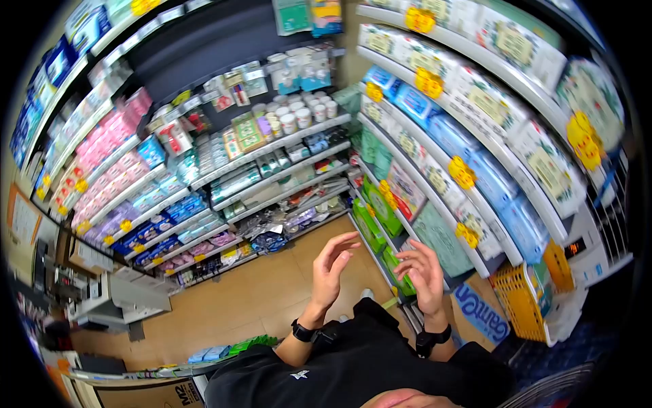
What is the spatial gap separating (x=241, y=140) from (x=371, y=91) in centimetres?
64.2

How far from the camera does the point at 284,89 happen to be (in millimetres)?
909

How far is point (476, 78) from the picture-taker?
317 mm

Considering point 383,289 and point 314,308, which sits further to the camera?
point 383,289

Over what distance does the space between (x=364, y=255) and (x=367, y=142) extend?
0.984 meters

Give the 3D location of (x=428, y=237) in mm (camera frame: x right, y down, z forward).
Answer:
(486, 154, 863)

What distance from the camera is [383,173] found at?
1049mm

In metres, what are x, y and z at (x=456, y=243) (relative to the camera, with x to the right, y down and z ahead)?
(0.535, 0.162, 0.704)

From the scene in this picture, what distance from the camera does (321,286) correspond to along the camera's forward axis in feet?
1.173

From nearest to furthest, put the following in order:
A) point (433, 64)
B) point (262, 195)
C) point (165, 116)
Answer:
point (433, 64) → point (165, 116) → point (262, 195)

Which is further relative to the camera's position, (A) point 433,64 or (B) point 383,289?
(B) point 383,289

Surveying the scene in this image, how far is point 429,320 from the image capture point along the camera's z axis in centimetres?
32.8

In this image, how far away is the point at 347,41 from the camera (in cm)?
86.9

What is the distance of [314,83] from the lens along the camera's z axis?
858 mm

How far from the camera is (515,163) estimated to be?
1.028 feet

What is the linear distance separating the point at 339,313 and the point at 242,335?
2.936ft

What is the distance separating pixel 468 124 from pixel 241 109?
1.063 metres

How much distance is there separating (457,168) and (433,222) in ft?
1.082

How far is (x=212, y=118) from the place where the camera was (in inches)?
35.69

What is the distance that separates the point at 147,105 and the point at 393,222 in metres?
1.425

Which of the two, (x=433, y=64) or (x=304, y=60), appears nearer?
(x=433, y=64)

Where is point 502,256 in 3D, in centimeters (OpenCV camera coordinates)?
(64.0, 19.0, 52.2)

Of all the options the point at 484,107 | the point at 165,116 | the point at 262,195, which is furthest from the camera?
the point at 262,195
